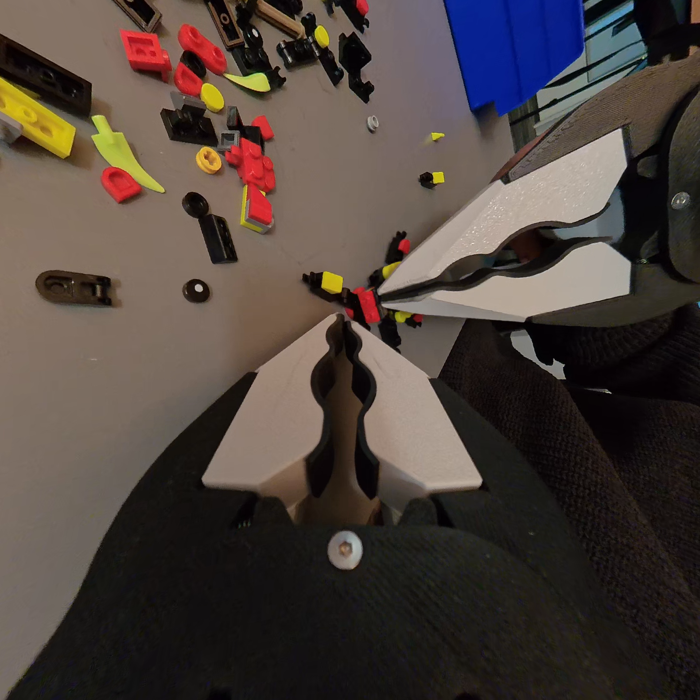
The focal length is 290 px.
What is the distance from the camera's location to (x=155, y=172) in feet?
0.308

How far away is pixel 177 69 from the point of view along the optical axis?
9.8 cm

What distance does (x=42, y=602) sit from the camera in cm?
7.1

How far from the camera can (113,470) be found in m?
0.082

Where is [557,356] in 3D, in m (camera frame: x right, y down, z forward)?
(0.233, 0.008, 0.329)

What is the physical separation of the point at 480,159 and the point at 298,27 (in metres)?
0.295

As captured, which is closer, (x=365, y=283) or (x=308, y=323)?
(x=308, y=323)

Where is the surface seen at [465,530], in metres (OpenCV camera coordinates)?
(0.022, 0.035, 0.056)

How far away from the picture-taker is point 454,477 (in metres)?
0.066

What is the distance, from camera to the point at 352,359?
0.128 meters

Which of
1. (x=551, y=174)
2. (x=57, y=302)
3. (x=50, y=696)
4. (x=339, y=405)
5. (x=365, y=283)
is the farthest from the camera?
(x=365, y=283)

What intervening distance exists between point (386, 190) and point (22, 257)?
0.182 meters

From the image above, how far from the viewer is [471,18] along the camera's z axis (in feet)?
0.945

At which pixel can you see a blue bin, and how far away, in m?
(511, 49), 0.287 m

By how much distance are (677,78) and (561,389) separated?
7.53 inches

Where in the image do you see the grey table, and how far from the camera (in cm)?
(113, 378), 8.3 cm

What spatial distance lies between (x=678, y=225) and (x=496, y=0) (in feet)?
1.054

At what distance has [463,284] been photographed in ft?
0.425
